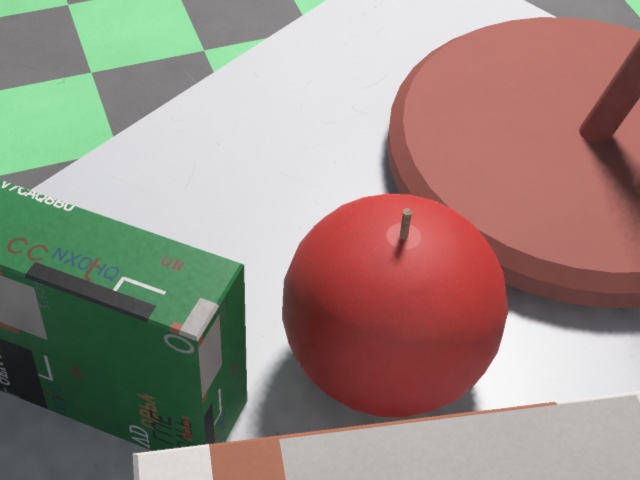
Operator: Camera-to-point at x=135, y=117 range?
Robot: approximately 0.429 m
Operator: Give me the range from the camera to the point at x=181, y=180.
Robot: approximately 0.406 m
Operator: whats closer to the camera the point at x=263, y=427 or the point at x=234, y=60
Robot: the point at x=263, y=427
